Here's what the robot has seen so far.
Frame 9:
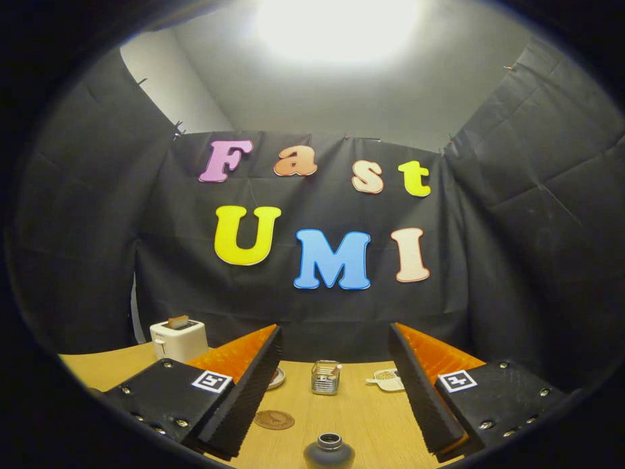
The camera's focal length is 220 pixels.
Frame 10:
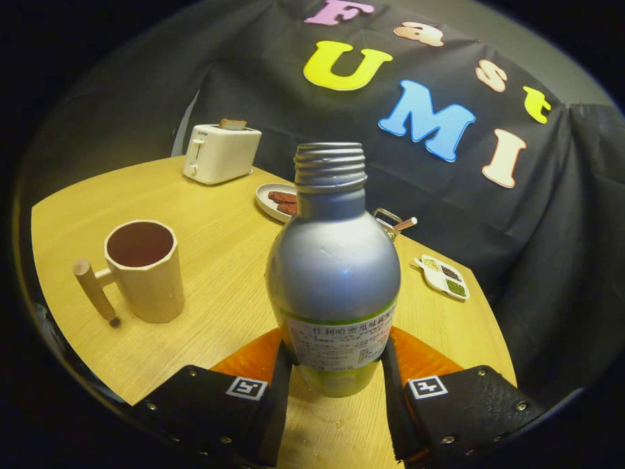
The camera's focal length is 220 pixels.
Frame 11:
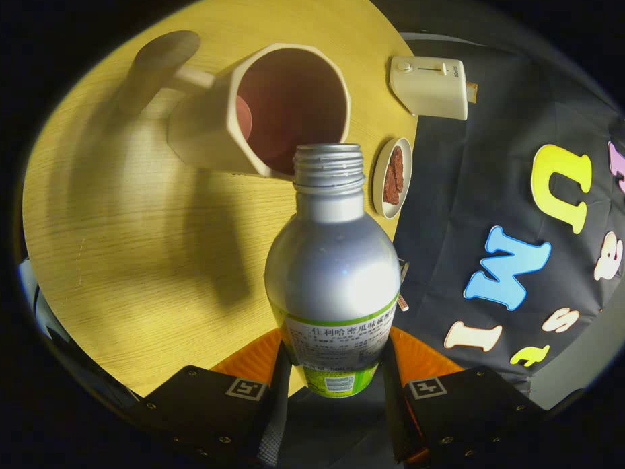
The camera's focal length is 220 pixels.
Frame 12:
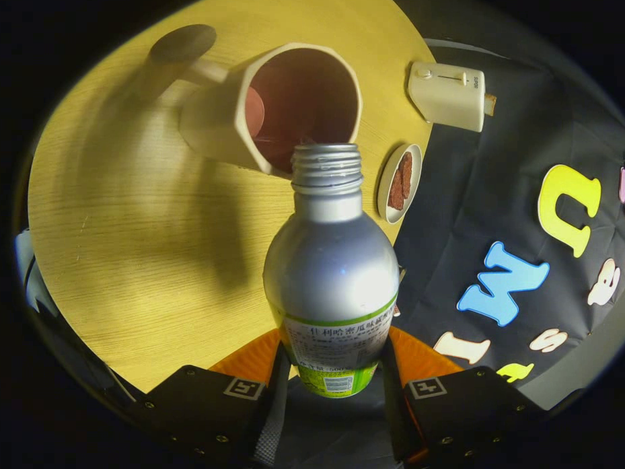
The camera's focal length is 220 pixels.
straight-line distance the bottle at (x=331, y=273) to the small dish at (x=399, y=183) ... 45 cm
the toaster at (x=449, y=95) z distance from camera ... 26 cm
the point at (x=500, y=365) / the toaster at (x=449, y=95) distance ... 106 cm
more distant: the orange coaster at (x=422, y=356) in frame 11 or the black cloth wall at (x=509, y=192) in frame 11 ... the black cloth wall
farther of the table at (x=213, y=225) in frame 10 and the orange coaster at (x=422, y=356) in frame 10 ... the table
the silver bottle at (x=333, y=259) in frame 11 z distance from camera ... 7 cm
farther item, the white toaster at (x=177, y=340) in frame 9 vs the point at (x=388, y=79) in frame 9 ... the point at (x=388, y=79) in frame 9
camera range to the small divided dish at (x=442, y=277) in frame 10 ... 43 cm
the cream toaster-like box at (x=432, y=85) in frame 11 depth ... 26 cm
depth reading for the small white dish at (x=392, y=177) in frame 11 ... 45 cm
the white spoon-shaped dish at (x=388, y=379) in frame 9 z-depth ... 47 cm
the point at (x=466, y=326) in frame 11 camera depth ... 61 cm
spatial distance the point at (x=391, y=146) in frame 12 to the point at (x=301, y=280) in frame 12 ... 41 cm
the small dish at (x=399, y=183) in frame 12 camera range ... 45 cm
